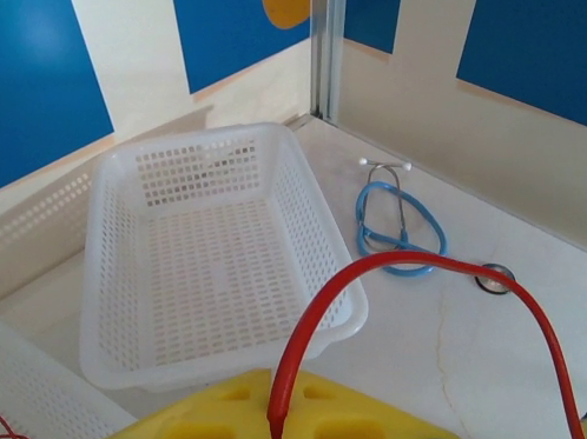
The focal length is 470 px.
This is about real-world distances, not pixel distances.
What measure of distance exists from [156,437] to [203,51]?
63.9 centimetres

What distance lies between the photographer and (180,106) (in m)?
0.66

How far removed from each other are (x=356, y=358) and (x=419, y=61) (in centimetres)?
45.7

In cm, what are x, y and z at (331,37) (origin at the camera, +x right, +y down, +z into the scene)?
(6.3, -30.4, 77.7)

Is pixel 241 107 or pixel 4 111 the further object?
pixel 241 107

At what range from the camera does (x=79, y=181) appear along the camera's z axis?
0.59 metres

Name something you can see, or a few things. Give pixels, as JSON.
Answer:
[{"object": "red cable", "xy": [291, 351]}]

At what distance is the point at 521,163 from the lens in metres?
0.68

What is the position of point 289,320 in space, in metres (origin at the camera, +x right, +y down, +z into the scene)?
(-0.005, 0.117, 0.533)

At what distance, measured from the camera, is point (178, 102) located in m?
0.65

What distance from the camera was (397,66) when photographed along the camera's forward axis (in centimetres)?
74.1

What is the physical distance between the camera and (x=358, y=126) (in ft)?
2.84

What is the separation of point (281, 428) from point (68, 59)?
545 millimetres

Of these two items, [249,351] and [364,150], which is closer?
[249,351]

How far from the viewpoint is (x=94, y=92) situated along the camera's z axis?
0.55 meters

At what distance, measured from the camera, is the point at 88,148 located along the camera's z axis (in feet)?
1.90

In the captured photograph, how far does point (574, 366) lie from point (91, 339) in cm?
49.1

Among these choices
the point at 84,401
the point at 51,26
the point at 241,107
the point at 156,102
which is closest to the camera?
the point at 84,401
